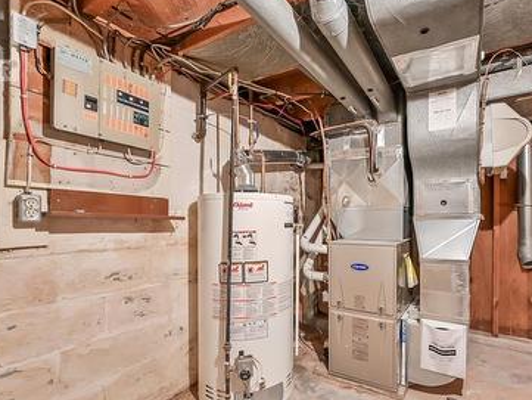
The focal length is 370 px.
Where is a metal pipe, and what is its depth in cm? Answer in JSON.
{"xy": [230, 228], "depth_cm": 175.8}
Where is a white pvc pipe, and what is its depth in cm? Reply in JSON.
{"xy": [298, 290], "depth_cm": 224.5}
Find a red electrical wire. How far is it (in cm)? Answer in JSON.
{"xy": [34, 142], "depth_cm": 143.1}
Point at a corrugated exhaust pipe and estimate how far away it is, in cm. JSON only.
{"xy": [529, 197], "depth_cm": 260.4}
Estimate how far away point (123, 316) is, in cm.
171.5
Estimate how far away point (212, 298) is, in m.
1.856
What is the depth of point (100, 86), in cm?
156.5
